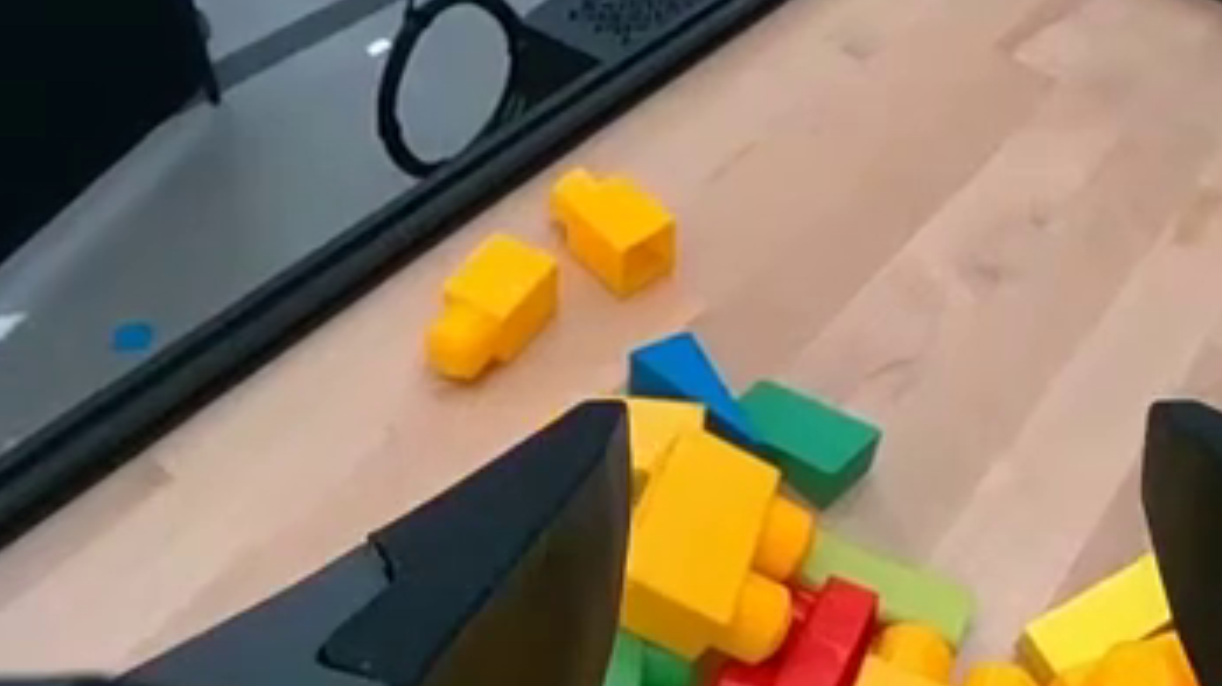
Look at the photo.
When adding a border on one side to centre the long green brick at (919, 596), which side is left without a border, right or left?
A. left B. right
A
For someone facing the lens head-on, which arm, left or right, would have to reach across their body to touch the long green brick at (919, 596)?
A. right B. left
A
